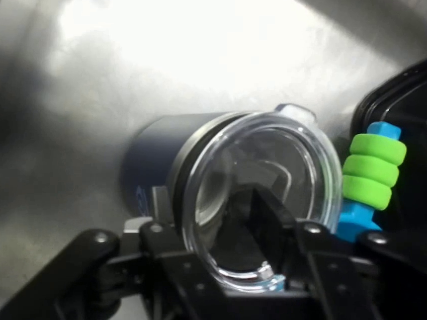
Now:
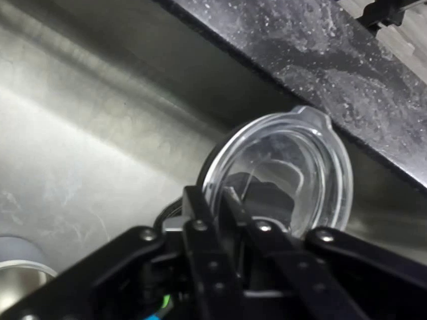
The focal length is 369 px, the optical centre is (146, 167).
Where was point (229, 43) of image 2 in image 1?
out of view
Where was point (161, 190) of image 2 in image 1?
[368, 74]
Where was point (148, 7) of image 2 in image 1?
out of view
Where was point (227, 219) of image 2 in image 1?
on the gripper
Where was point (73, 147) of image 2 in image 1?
[271, 12]
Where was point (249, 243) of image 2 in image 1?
on the gripper
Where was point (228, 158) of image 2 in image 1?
moved
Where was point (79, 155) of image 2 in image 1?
[278, 23]
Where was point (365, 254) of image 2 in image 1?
on the gripper
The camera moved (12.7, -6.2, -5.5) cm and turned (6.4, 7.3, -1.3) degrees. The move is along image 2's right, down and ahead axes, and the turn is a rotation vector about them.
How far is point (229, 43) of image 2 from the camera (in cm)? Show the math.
Match in image 1: out of view, so can't triangulate
Estimated depth ≈ 25.2 cm
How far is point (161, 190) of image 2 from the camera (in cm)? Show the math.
Match in image 1: (368, 74)
Lens distortion: small
With the camera's turn undone = (368, 74) rotated by (-6.4, -7.3, 1.3) degrees = (306, 125)
Shift in x = 306 - 161 = 145 px
Pixels from centre = 306 - 146 = 160 px
Depth = (focal length * move right - pixels from centre * move ahead) / shift = (369 * 12.7 - 160 * (-5.5)) / 145 = (4686.3 - (-880)) / 145 = 5566.3 / 145 = 38.4 cm
